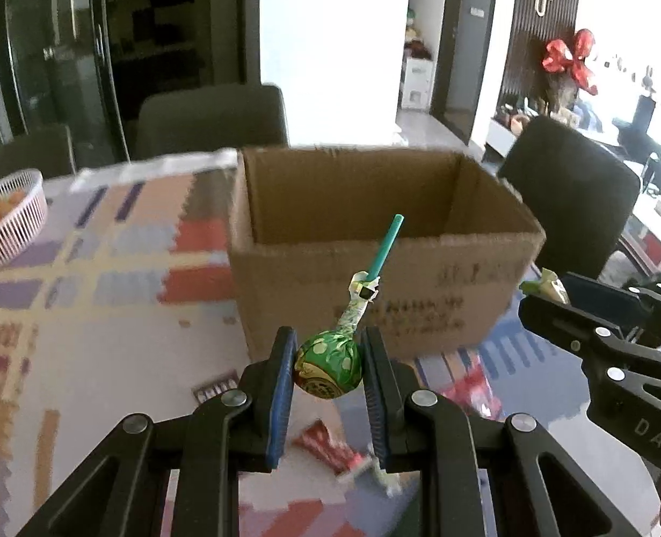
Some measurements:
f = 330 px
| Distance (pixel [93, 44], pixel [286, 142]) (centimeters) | 123.9 |
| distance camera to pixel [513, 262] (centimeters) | 22.5 |
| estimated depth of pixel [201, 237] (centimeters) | 43.1 |
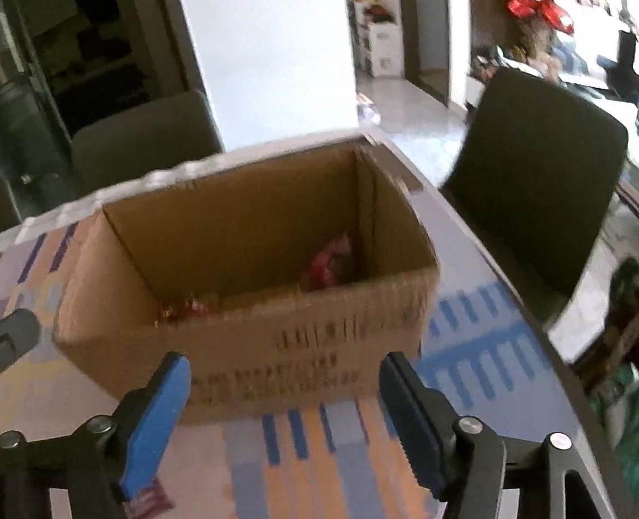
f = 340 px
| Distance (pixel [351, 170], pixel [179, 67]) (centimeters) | 126.4 |
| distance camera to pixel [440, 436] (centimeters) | 7.2 |
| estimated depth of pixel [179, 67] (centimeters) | 114.6 |
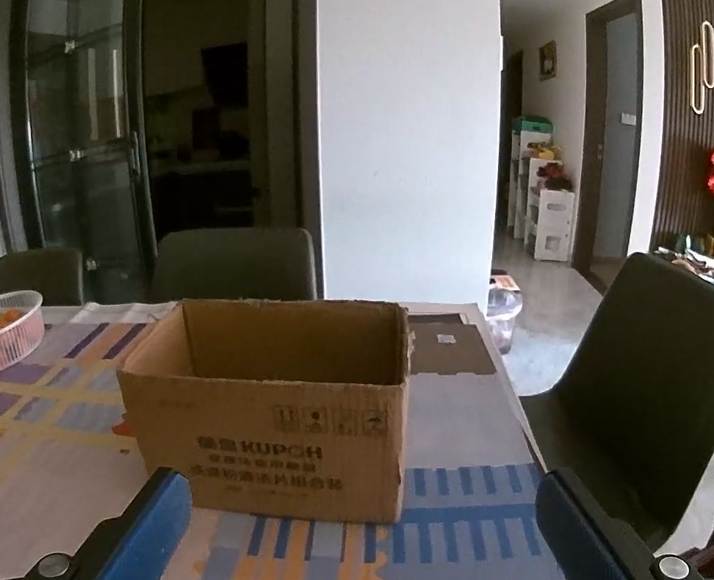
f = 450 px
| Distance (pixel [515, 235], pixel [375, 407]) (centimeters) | 412.4 |
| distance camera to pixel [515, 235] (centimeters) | 410.7 |
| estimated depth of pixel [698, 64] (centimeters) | 171.2 |
